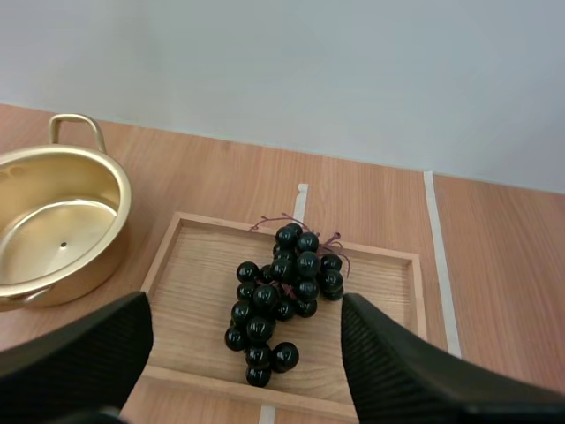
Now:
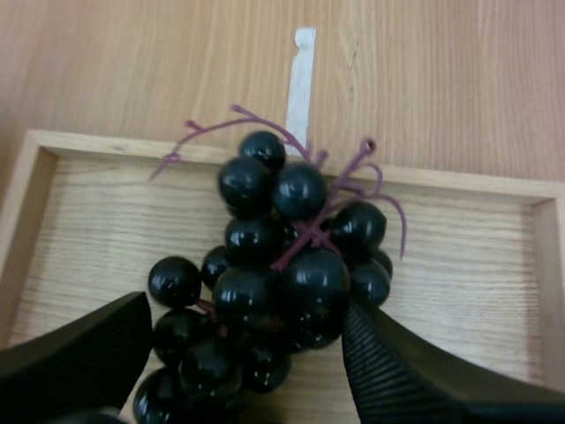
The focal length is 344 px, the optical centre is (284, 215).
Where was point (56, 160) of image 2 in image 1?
[181, 227]
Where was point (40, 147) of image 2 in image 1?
[180, 219]
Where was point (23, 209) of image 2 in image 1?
[169, 244]
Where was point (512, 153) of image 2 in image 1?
[399, 245]
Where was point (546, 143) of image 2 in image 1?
[415, 242]
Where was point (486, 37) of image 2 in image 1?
[387, 195]
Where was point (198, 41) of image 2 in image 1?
[252, 183]
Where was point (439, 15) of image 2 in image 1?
[366, 184]
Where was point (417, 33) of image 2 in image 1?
[355, 190]
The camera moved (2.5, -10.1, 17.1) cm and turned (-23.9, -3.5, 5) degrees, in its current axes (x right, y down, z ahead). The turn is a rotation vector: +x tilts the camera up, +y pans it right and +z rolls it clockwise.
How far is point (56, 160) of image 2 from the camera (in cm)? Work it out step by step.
In image 1: (181, 227)
Lens distortion: small
Without the rotation = (181, 227) rotated by (23.9, 3.5, -5) degrees = (192, 87)
Disparity in x = 192 - 56 = 136 px
Pixels from centre = 192 - 284 = -92 px
Depth = (focal length * move right - pixels from centre * move ahead) / disparity = (344 * 2.5 - (-92) * 17.1) / 136 = (860 - (-1573.2)) / 136 = 2433.2 / 136 = 17.9 cm
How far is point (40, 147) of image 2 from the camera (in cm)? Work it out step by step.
In image 1: (180, 219)
Lens distortion: small
Without the rotation = (180, 219) rotated by (23.9, 3.5, -5) degrees = (190, 78)
Disparity in x = 190 - 40 = 150 px
Pixels from centre = 190 - 284 = -94 px
Depth = (focal length * move right - pixels from centre * move ahead) / disparity = (344 * 2.5 - (-94) * 17.1) / 150 = (860 - (-1607.4)) / 150 = 2467.4 / 150 = 16.4 cm
